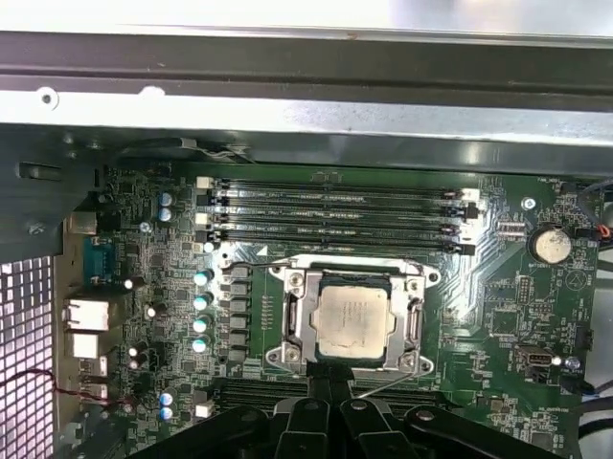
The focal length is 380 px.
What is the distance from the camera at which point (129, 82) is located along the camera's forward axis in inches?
3.12

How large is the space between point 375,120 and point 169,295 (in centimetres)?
20.0

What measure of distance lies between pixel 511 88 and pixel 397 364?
0.618ft

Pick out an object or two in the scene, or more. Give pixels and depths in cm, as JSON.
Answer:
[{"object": "cpu", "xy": [351, 320], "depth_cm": 22.6}]

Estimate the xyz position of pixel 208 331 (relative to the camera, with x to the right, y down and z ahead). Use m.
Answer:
(-0.061, 0.061, 0.239)

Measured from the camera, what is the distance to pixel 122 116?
0.264 ft

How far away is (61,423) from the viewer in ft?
0.702

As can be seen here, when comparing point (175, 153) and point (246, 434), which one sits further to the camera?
point (175, 153)

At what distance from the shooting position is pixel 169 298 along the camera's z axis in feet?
0.785

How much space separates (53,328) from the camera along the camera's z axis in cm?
20.5

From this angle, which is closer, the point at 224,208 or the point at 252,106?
the point at 252,106

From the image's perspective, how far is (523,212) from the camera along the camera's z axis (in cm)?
22.4

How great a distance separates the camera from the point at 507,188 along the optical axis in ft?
0.734

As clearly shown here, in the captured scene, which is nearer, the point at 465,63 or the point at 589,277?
the point at 465,63

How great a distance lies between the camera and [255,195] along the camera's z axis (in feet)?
0.752

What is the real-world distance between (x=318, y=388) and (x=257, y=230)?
117mm

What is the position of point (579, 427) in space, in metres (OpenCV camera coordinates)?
(0.176, 0.123, 0.240)

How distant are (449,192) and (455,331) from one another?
8.5cm
